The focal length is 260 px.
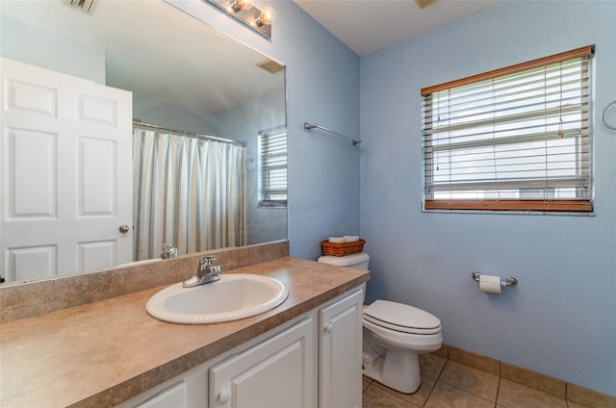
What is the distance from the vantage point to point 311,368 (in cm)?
95

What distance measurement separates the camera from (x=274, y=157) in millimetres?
1576

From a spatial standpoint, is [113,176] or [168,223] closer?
[113,176]

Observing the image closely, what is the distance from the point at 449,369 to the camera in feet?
5.79

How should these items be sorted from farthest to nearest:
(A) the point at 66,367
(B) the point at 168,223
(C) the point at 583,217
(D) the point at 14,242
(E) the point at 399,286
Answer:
1. (E) the point at 399,286
2. (C) the point at 583,217
3. (B) the point at 168,223
4. (D) the point at 14,242
5. (A) the point at 66,367

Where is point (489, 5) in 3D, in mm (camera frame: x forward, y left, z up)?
(1663, -1158, 1269)

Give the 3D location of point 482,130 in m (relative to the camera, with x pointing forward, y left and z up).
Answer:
(1.75, -1.17, 0.49)

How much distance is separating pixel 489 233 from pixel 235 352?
1712 millimetres

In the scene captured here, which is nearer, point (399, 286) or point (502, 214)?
point (502, 214)

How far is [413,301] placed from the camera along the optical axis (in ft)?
6.55

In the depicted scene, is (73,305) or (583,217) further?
(583,217)

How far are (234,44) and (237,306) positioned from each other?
128 cm

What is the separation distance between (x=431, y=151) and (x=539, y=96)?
0.65 meters

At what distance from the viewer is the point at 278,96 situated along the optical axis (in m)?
1.59

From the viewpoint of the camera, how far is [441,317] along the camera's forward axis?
1.88m

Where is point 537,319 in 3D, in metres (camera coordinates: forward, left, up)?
(1.55, -1.37, -0.69)

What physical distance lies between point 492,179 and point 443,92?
71cm

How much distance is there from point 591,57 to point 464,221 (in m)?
1.09

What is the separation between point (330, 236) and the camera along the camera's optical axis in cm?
197

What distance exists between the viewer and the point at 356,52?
2205 millimetres

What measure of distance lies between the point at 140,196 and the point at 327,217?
1227 millimetres

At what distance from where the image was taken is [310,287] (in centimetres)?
103

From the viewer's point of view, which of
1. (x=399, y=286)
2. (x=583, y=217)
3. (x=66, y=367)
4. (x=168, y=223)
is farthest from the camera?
(x=399, y=286)
